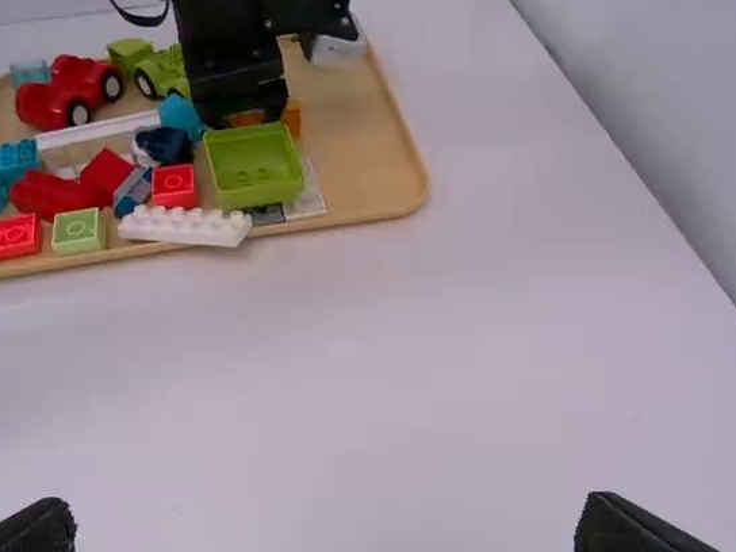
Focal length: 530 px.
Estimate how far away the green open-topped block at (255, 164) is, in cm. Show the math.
Real size ≈ 6.6 cm
Endpoints: (212, 171), (297, 158)
Size in pixels = √((297 - 212)² + (171 - 158)²) = 86 px
Distance from the camera = focal length · real size / size in pixels = 530 · 6.6 / 86 = 40.7 cm
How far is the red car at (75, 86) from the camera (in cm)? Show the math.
Real size ≈ 9.2 cm
Endpoints: (28, 124), (107, 62)
Size in pixels = √((107 - 28)² + (124 - 62)²) = 100 px
Distance from the camera = focal length · real size / size in pixels = 530 · 9.2 / 100 = 48.8 cm
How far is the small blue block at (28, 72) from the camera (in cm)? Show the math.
Real size ≈ 3.7 cm
Endpoints: (11, 75), (48, 70)
Size in pixels = √((48 - 11)² + (75 - 70)²) = 37 px
Distance from the camera = focal length · real size / size in pixels = 530 · 3.7 / 37 = 53.0 cm
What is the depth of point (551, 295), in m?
0.375
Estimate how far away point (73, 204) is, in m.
0.404
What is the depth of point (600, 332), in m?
0.358
